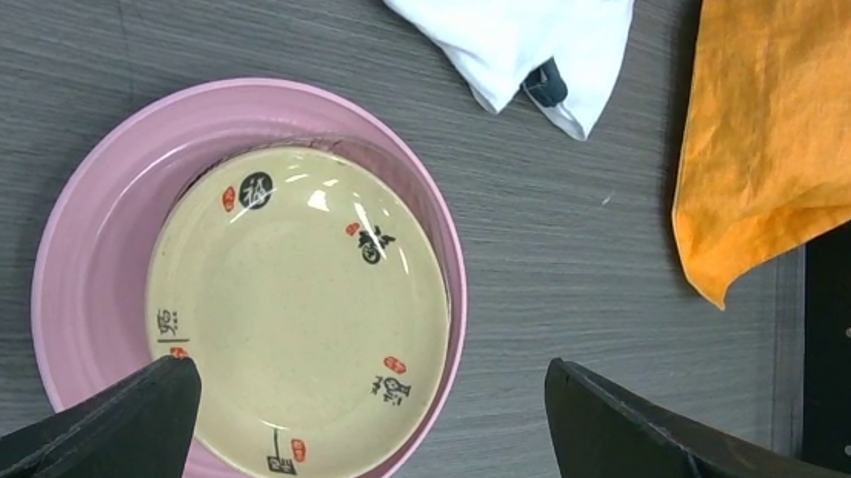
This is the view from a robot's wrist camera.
<question>Does the right half of the photo contain less or more of the tan plate at (297,280) than the left half?</question>
<answer>less</answer>
<question>Suppose a robot must pull the pink plate at (110,214), not push it, so it lines up with the image centre. Which side of the pink plate at (110,214) should the gripper hold, right or left?</question>
<answer>right</answer>
